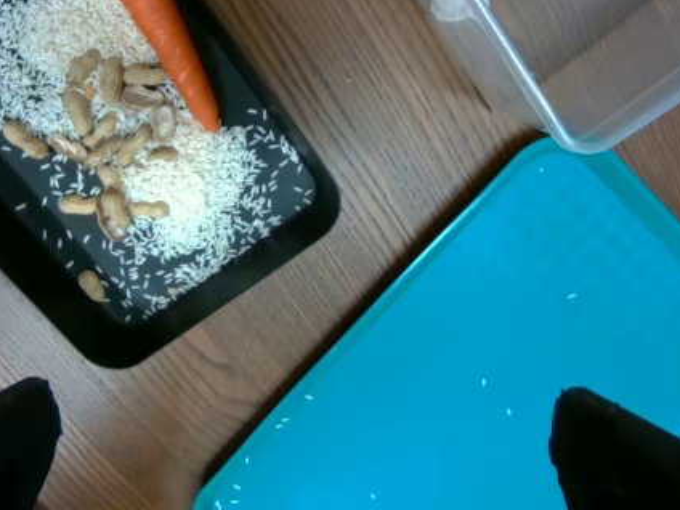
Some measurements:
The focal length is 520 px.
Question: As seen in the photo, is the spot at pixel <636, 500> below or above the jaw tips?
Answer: In the photo, the spot at pixel <636, 500> is below the jaw tips.

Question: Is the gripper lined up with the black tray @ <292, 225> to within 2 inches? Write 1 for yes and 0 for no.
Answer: 0

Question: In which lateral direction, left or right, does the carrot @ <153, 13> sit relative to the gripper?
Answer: To center on the carrot @ <153, 13>, the arm must translate left.

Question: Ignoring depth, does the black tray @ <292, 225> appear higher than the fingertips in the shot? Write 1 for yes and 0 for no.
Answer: 1.

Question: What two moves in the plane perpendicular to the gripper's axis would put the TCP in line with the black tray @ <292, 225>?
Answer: To line the gripper up with the black tray @ <292, 225> in its own frame, it should move 0.3 inches left and 3.2 inches down.

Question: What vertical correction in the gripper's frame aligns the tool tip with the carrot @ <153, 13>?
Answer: In the gripper's frame, the vertical correction needed to align with the carrot @ <153, 13> is 2.0 inches up.

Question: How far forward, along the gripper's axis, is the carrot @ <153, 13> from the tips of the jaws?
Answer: Along the gripper's pointing direction, the carrot @ <153, 13> lies ahead of the fingertips by 9.2 inches.

